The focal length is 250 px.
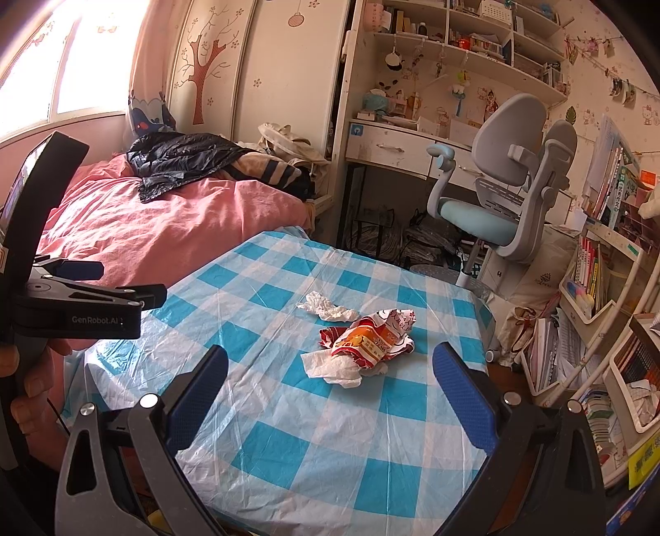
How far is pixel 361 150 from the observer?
1054 mm

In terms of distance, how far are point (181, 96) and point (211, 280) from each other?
59.48 inches

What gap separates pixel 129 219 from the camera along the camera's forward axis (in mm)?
417

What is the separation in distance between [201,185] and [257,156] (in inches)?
8.94

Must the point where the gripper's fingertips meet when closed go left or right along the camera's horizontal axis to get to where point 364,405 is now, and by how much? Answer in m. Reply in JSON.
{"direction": "right", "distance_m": 0.034}

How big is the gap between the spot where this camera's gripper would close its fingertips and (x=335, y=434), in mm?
131

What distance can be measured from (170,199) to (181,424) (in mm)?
653

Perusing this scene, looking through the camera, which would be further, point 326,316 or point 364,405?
point 326,316

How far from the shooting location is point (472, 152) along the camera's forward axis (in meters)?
0.568

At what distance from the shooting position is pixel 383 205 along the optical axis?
1.598 metres

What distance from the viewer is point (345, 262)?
49.7 centimetres

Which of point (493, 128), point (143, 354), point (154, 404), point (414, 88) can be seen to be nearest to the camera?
point (154, 404)

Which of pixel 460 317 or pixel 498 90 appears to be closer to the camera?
pixel 460 317

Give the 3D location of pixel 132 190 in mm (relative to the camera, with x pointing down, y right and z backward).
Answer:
(-248, -568, -534)

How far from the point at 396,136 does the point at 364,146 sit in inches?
6.20

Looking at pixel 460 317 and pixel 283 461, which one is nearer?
pixel 283 461

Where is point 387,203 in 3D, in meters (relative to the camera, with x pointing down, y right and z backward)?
(-0.480, 0.375, -1.586)

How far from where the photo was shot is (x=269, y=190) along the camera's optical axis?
687 millimetres

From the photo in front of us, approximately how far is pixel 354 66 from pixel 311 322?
1.101 meters

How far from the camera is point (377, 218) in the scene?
1452mm

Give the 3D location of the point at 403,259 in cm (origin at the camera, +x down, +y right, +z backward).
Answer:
(-10.1, 42.2, -141.1)

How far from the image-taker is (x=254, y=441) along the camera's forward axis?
182 millimetres

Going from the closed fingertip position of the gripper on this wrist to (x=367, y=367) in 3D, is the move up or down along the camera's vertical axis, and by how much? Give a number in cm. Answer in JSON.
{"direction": "down", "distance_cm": 5.7}

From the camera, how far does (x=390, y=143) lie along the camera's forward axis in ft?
3.276

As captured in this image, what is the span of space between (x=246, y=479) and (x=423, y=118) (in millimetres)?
1277

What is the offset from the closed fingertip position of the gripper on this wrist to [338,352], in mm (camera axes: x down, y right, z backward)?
(44, 9, -133)

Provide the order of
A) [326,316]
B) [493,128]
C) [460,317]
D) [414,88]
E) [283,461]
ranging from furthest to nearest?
[414,88] > [493,128] > [460,317] > [326,316] > [283,461]
